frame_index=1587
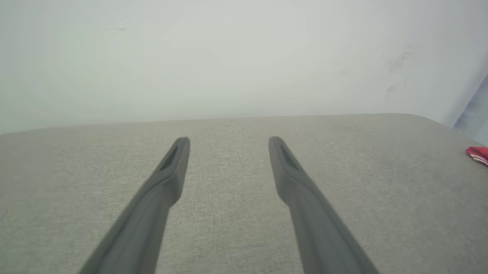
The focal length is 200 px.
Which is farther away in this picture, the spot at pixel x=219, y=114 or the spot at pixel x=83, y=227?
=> spot at pixel x=219, y=114
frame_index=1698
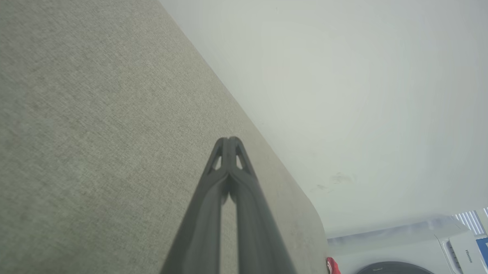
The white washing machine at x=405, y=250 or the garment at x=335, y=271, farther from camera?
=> white washing machine
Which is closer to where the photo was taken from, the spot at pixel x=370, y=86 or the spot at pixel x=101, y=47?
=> spot at pixel x=101, y=47
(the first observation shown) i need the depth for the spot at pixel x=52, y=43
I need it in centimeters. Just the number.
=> 42.2
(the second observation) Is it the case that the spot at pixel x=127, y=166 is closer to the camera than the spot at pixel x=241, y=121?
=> Yep.
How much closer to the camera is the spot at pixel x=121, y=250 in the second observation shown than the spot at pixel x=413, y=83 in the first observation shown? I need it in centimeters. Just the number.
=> 59.2
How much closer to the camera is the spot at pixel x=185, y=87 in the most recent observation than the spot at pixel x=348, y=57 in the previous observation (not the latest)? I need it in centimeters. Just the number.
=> 33.0
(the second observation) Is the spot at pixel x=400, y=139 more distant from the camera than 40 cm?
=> Yep.
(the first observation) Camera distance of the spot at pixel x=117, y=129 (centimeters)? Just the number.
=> 36.9
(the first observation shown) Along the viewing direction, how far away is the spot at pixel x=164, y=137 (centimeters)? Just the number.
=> 35.3
